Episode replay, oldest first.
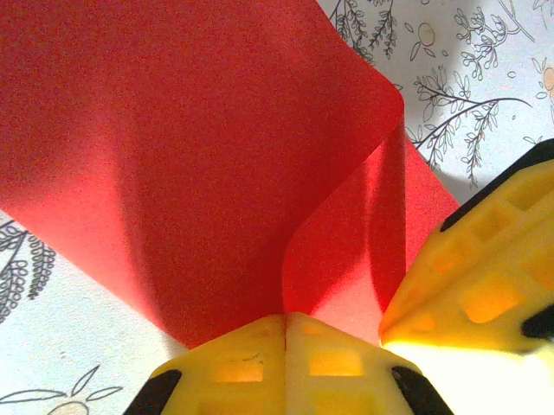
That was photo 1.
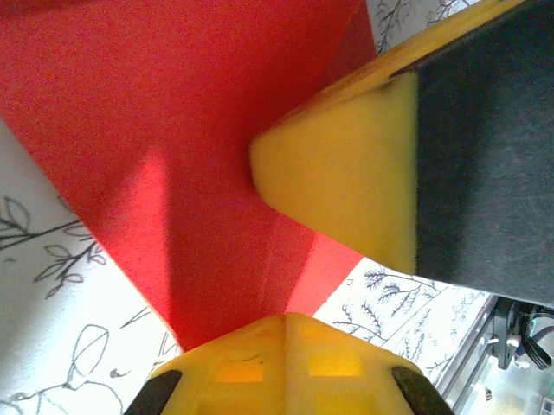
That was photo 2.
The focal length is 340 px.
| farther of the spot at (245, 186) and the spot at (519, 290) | the spot at (245, 186) |
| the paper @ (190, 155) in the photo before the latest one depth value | 8 cm |
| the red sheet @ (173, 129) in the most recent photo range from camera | 7 cm |
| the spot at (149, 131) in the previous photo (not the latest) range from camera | 8 cm |
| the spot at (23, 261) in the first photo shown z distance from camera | 7 cm |
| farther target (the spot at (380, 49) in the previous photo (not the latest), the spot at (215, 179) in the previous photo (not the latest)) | the spot at (380, 49) in the previous photo (not the latest) |
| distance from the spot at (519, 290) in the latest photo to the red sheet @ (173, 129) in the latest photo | 7 cm |
